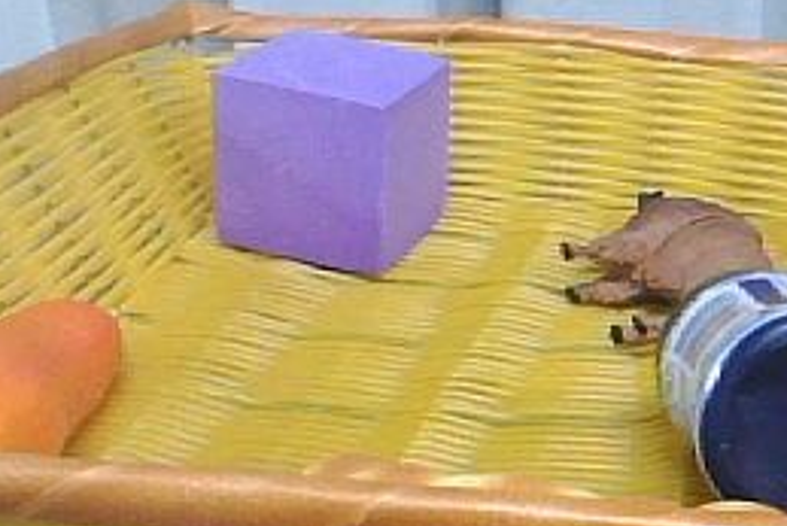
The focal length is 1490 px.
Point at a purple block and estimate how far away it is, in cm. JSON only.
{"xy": [335, 123], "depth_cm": 46.8}
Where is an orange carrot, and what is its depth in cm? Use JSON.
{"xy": [16, 381], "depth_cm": 33.3}
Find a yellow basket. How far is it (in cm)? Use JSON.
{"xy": [353, 506], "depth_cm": 21.7}
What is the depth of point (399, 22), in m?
0.562
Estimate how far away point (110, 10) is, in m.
0.758
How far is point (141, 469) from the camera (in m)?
0.223
